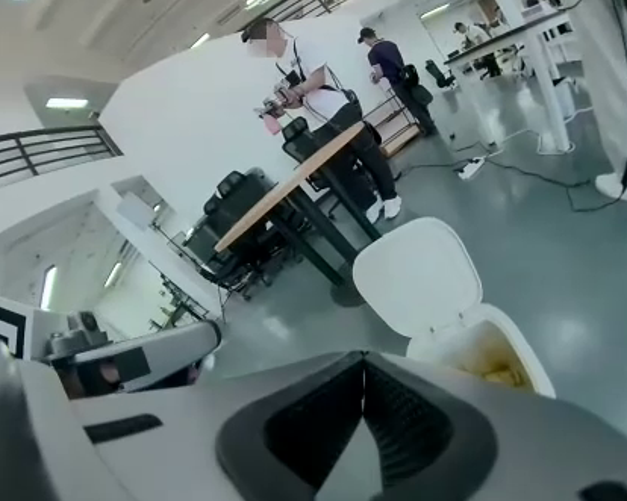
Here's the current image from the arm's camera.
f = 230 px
Question: How far back from the lens is pixel column 226, row 283?
Answer: about 10.4 ft

Question: Say the depth of pixel column 412, row 84.
Answer: about 6.6 ft

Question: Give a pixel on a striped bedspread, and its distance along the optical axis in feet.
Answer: I don't see a striped bedspread.

